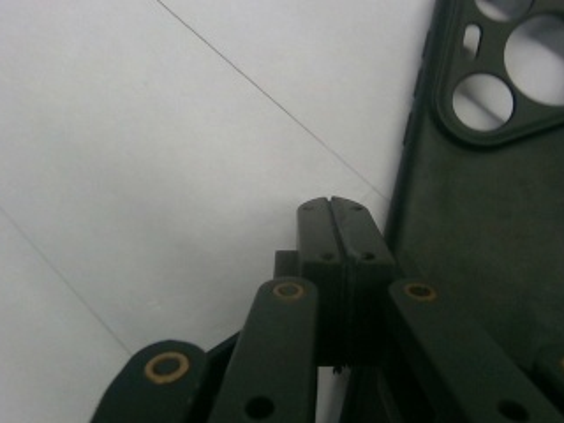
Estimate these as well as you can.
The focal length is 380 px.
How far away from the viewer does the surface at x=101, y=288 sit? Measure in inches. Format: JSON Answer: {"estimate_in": 5}
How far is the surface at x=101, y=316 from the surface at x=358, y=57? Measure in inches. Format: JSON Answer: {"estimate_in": 5}
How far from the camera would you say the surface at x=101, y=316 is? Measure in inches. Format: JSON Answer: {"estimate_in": 5}
